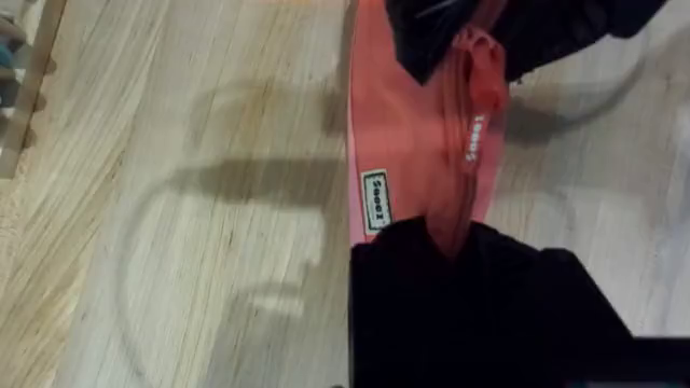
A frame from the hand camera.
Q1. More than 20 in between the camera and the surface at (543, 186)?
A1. No.

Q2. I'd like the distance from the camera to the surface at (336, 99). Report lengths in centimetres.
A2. 26.6 cm.

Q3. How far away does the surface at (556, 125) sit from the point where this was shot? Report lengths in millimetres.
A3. 273 mm.

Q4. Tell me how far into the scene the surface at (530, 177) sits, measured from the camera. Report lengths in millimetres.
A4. 271 mm.

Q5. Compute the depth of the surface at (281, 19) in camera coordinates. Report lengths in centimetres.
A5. 26.6 cm.

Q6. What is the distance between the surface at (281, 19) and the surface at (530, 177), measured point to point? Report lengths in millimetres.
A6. 201 mm.

